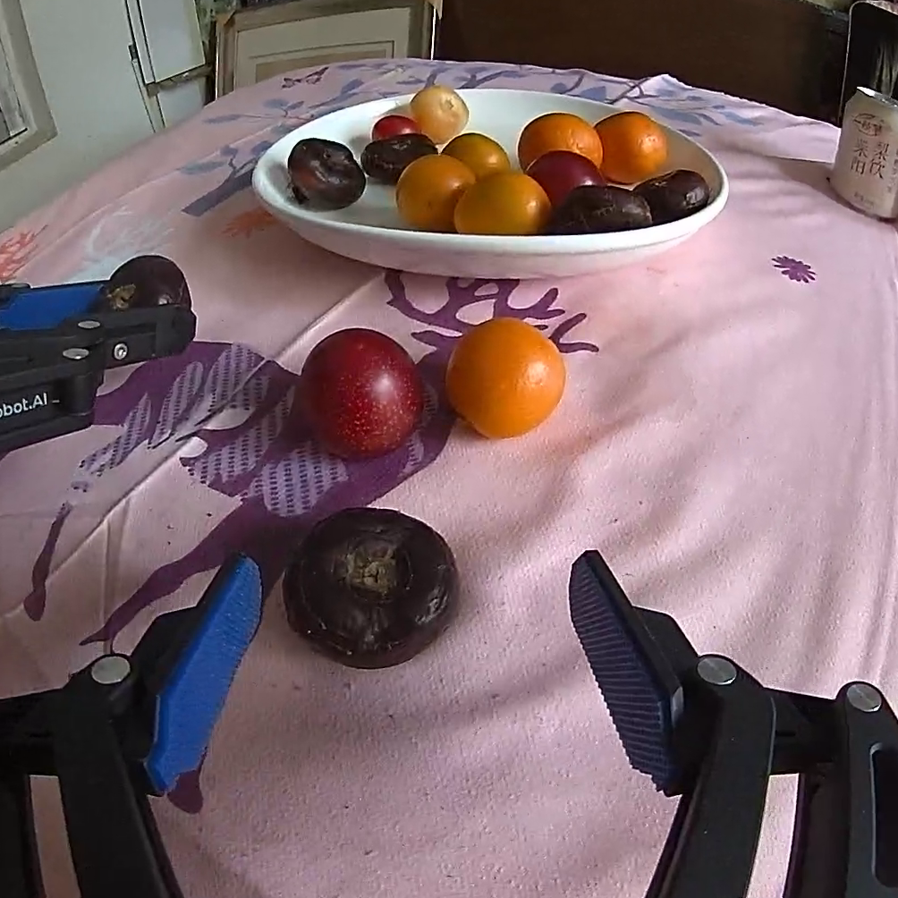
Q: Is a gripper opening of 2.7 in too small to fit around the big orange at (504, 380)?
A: No.
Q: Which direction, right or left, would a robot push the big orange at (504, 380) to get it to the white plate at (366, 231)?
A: left
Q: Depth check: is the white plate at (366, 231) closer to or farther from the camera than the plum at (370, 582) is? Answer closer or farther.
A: farther
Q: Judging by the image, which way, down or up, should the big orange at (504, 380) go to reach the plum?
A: down
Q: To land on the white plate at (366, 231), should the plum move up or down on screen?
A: up
